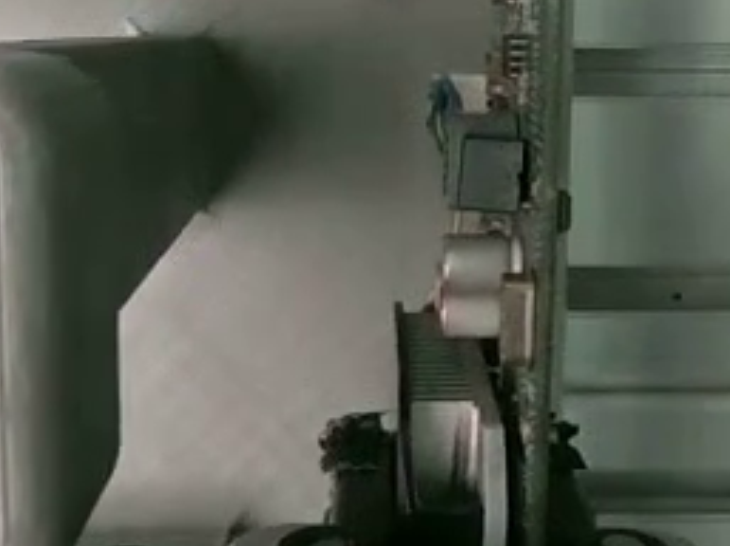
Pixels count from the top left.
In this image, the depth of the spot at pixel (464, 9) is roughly 19 cm.
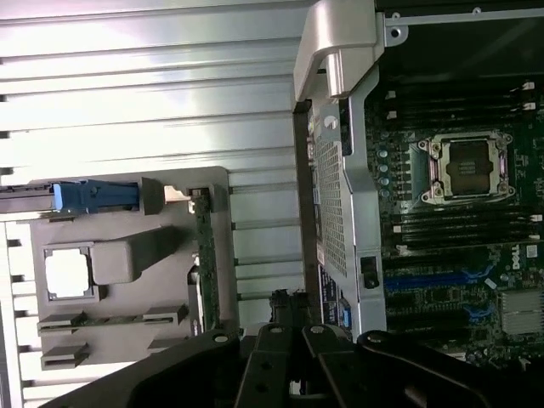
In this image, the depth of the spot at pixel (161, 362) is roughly 9 cm.
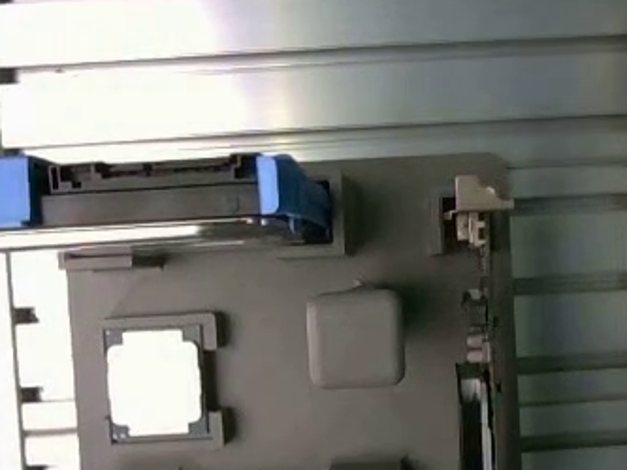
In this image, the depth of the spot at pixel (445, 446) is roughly 36 cm.
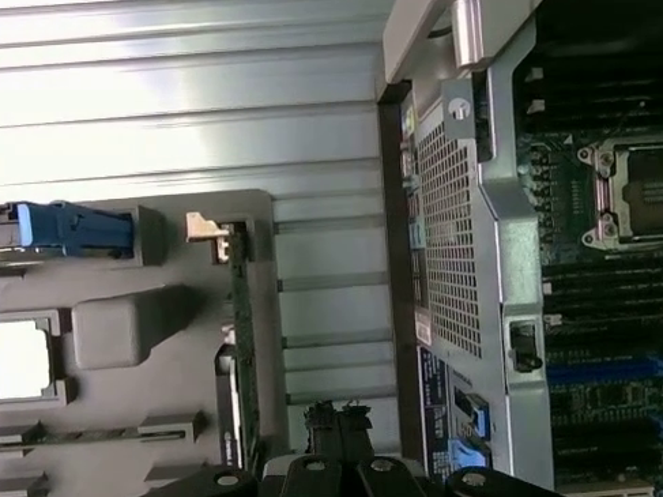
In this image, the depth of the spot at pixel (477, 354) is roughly 24 cm.
